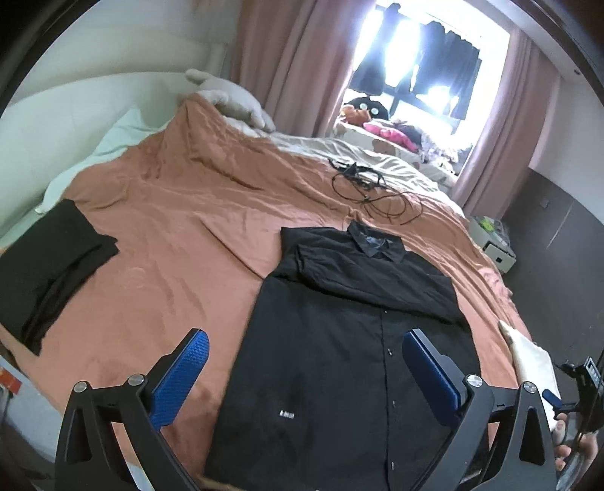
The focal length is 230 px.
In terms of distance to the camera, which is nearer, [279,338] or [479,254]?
[279,338]

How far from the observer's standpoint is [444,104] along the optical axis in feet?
4.764

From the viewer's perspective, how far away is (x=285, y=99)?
1.296m

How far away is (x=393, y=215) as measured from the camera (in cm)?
83.9

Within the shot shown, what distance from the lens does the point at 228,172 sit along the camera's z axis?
29.18 inches

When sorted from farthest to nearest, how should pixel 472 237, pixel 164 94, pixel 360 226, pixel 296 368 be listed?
pixel 472 237 → pixel 164 94 → pixel 360 226 → pixel 296 368

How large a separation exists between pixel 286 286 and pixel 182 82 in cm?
136.8

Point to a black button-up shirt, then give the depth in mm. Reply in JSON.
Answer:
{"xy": [339, 340], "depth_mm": 380}

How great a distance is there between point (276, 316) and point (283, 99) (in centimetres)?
149.8

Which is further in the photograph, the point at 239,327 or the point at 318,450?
the point at 239,327

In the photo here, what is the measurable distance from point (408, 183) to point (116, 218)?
1.269 meters

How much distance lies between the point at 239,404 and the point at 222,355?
82mm

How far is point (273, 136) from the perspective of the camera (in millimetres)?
1171

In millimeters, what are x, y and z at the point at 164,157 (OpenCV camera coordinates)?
(-516, -388, 697)

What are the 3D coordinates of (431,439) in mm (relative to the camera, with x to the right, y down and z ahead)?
(209, 289, 252)

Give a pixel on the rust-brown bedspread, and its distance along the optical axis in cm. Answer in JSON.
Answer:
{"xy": [169, 234], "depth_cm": 47.1}

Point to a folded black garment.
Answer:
(48,261)

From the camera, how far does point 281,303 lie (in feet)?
1.332

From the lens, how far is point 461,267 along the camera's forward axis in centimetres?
73.9

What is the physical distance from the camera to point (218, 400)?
0.838 feet
